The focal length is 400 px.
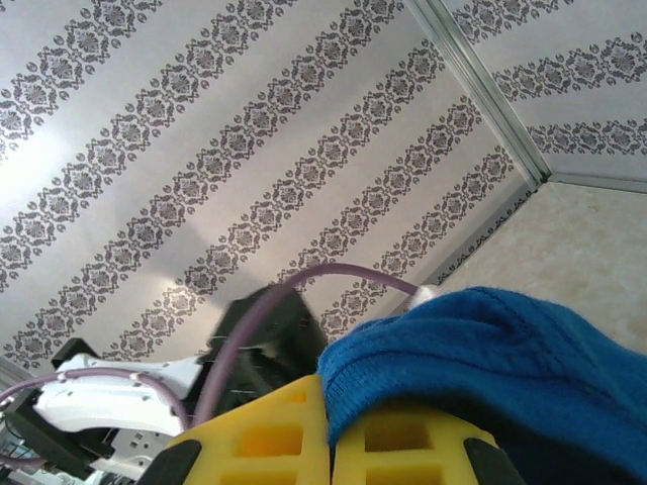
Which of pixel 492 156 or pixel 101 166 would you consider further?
pixel 492 156

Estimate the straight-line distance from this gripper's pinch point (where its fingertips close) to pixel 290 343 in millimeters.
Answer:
156

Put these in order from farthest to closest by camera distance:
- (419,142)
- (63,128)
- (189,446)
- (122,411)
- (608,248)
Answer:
(419,142) > (63,128) > (608,248) > (122,411) > (189,446)

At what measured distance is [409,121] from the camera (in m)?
0.78

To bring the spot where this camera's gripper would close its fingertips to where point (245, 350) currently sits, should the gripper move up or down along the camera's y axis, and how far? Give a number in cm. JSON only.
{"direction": "down", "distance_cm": 2.9}

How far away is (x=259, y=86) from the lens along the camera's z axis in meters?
0.71

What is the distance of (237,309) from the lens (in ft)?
0.92

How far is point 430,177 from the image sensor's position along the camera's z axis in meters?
0.82

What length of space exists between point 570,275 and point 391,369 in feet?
2.10

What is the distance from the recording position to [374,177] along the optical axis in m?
0.80

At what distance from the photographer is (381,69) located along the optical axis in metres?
0.74

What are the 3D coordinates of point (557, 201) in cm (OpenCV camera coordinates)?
(43.8, -8.5, 73.9)

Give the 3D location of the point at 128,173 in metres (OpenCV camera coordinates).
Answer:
(-0.343, -0.130, 0.697)

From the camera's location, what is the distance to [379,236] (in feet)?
2.74

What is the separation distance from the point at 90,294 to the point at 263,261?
32.6 cm

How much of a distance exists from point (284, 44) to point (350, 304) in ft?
1.72

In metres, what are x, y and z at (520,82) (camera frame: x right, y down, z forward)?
(0.354, -0.297, 0.711)

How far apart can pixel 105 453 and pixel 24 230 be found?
1.506 feet

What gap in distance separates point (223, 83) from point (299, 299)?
560 millimetres

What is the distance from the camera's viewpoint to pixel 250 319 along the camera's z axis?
0.26 meters

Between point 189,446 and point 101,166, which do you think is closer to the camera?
point 189,446

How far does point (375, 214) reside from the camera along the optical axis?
0.82 m

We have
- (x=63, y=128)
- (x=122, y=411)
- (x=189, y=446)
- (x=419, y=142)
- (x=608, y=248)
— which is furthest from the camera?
(x=419, y=142)

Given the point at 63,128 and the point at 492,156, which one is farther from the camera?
the point at 492,156

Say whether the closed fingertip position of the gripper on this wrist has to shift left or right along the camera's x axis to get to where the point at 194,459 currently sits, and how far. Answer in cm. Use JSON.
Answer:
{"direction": "left", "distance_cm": 2.0}

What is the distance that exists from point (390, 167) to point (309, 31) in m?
0.29

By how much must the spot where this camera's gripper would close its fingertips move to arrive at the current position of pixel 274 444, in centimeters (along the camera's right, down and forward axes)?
(-1.0, 0.1, -2.2)
